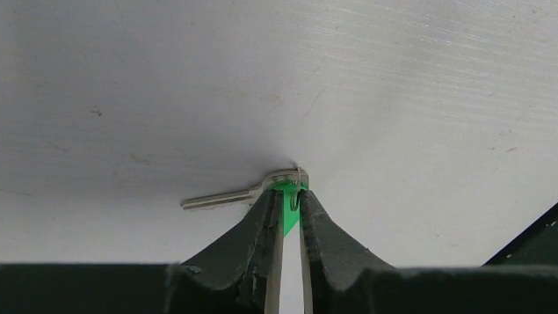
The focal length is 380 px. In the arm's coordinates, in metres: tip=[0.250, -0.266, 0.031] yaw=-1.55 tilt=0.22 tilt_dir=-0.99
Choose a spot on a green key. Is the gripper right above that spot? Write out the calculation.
Green key: at (220, 196)
Going straight down, the gripper lands at: (287, 179)
Error right in the image: about -0.028 m
Error up in the image: about -0.003 m
Image right, in the arm's axes = (cos(yaw), sin(yaw)) = (cos(-1.55), sin(-1.55)) = (0.021, -1.000)
Image up, in the arm's axes = (-sin(yaw), cos(yaw)) = (1.000, 0.021)
Move = error right * image right + error up * image up = -0.028 * (0.021, -1.000) + (-0.003) * (1.000, 0.021) = (-0.004, 0.028) m
Target = tip + move = (0.250, -0.266) + (-0.004, 0.028) = (0.246, -0.238) m
Length of the move = sqrt((-0.004)^2 + 0.028^2) = 0.028 m
Lined up (within 0.02 m)? 0.028 >= 0.02, so no
